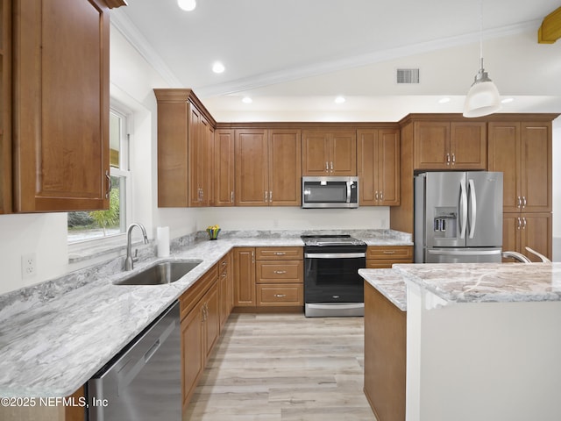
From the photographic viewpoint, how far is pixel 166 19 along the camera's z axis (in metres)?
2.17

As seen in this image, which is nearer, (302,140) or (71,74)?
(71,74)

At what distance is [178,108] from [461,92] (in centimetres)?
340

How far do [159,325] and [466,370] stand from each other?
135 centimetres

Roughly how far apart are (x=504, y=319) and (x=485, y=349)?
14 centimetres

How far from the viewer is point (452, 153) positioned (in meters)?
3.42

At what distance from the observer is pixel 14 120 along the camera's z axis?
2.90 ft

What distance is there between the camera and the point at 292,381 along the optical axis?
2.16 metres

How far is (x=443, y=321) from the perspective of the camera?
1087 mm

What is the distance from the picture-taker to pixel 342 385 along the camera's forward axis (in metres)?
2.10

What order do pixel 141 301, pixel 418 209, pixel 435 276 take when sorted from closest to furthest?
pixel 435 276 → pixel 141 301 → pixel 418 209

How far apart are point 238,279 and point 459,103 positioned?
157 inches

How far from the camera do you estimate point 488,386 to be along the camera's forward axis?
108 centimetres

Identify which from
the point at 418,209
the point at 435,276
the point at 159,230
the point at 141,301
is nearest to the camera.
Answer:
the point at 435,276

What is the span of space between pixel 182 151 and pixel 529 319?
2.71 metres

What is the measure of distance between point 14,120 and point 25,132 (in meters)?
0.04

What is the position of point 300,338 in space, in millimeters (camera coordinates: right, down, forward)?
(208, 1344, 2859)

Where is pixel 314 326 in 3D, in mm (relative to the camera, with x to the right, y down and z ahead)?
(390, 1343, 3137)

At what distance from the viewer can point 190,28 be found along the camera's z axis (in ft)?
7.60

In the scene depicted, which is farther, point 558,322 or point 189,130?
point 189,130

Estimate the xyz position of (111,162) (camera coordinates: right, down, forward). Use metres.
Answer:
(-1.43, -0.41, 2.30)

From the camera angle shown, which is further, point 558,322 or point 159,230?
point 159,230

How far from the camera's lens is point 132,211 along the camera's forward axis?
8.14 feet
